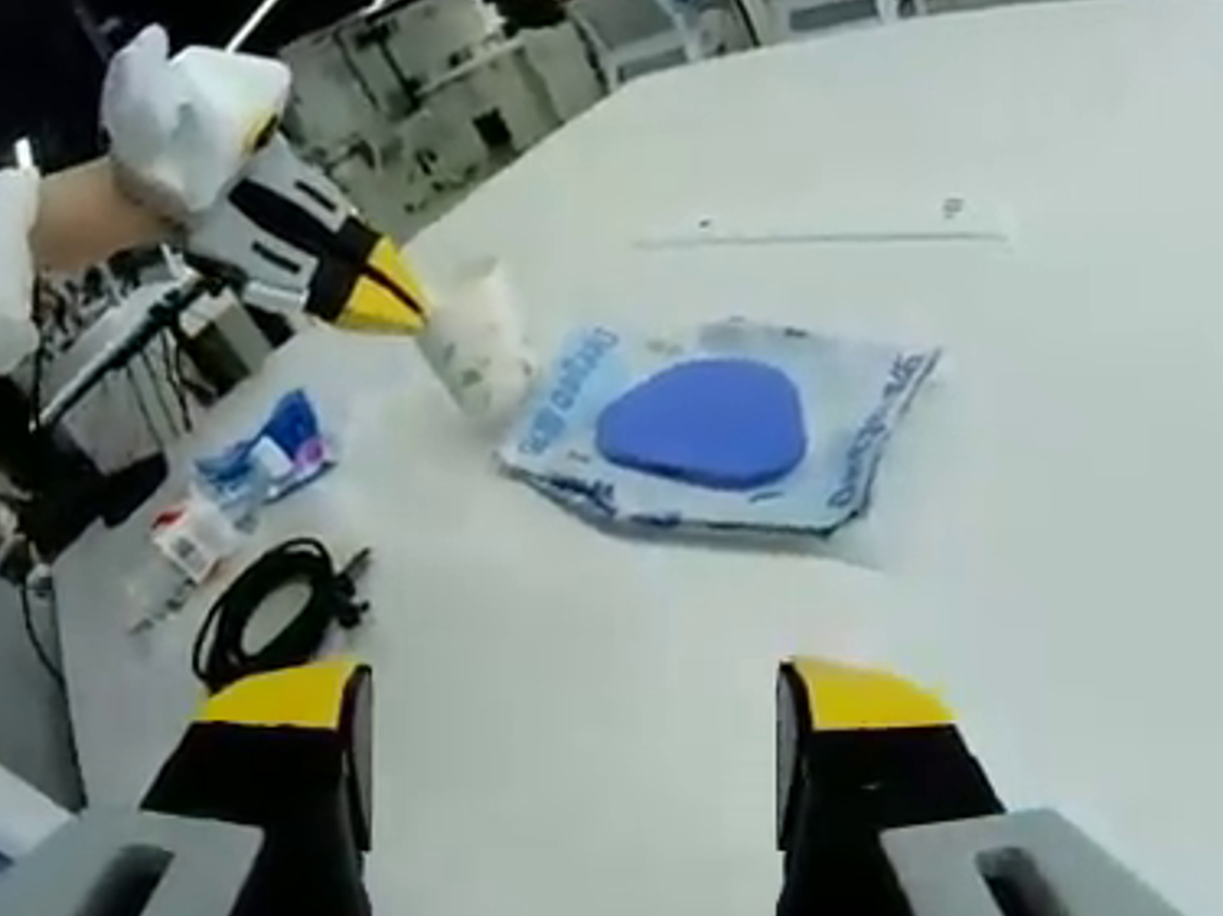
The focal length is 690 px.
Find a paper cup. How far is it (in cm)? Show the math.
Position in the image: (474, 347)
Endpoints: (435, 369), (520, 327)
Size in the image = √((520 - 435)² + (369 - 327)²) = 95 px
Actual size ≈ 5.3 cm
Distance = focal length × actual size / size in the image = 690 × 5.3 / 95 = 38.5 cm
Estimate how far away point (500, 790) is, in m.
0.217
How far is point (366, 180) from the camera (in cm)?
477.8
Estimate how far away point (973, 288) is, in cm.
31.5
